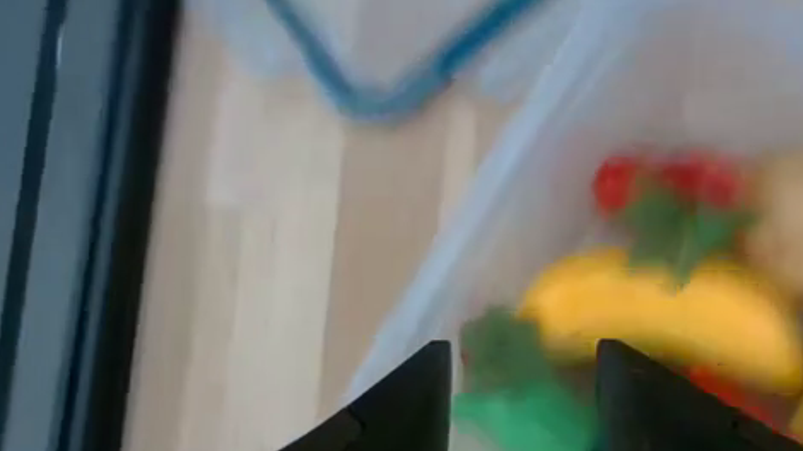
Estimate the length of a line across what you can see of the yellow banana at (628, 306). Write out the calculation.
Physical size ≈ 8.0 cm
Opposite edges: (530, 290), (800, 335)
Size in the image = √((800 − 530)² + (335 − 290)²) = 274 px
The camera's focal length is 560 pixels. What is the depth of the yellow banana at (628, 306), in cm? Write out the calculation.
Distance = focal length × physical size ÷ size in the image = 560 × 8.0 ÷ 274 = 16.4 cm
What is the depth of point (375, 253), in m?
0.225
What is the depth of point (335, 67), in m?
0.237
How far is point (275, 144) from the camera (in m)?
0.243
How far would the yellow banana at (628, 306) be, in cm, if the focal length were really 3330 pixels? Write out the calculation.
Distance = focal length × physical size ÷ size in the image = 3330 × 8.0 ÷ 274 = 97.2 cm
